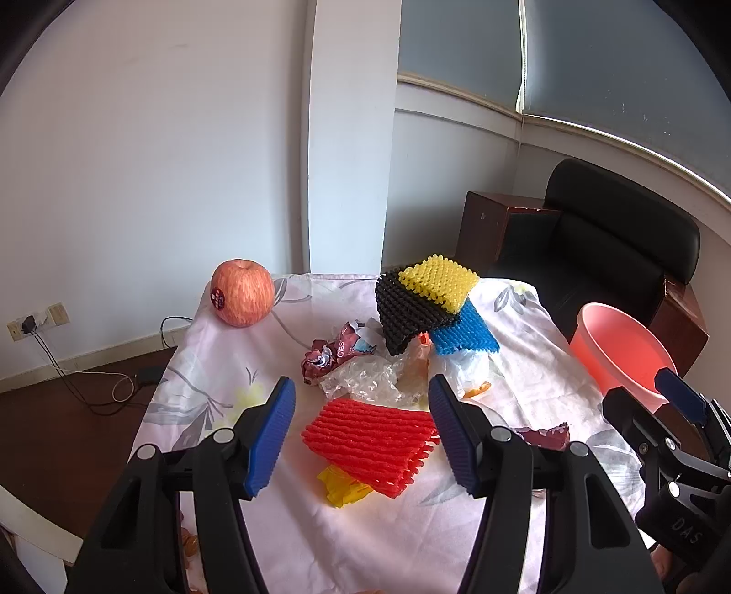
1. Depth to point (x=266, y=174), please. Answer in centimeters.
77.8 centimeters
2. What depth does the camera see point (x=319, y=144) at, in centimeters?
69.4 centimeters
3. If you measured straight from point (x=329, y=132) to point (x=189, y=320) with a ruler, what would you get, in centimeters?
82.1 centimeters
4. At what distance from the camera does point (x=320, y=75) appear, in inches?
22.3 inches
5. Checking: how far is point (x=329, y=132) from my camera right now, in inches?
27.0 inches
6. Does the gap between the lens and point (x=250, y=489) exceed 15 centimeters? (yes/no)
No
